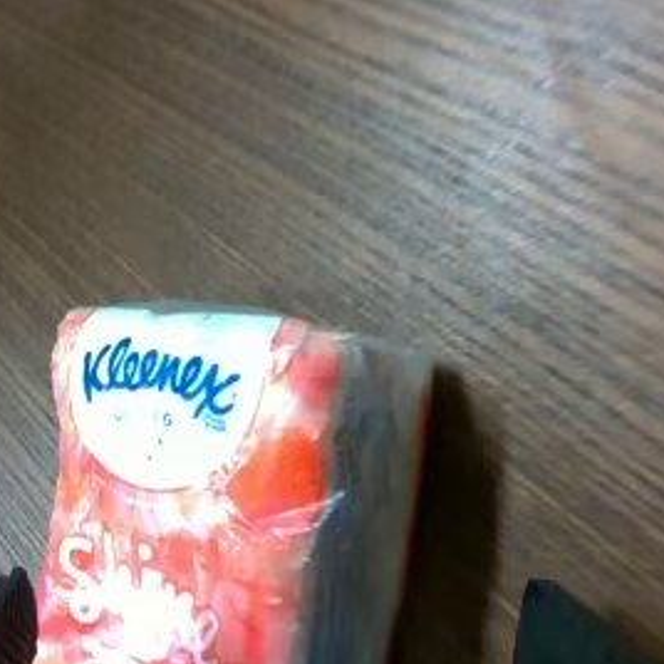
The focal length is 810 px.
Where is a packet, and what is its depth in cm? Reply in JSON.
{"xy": [241, 415], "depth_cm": 10.2}
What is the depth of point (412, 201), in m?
0.127
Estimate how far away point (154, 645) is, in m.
0.106
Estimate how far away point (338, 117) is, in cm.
13.8
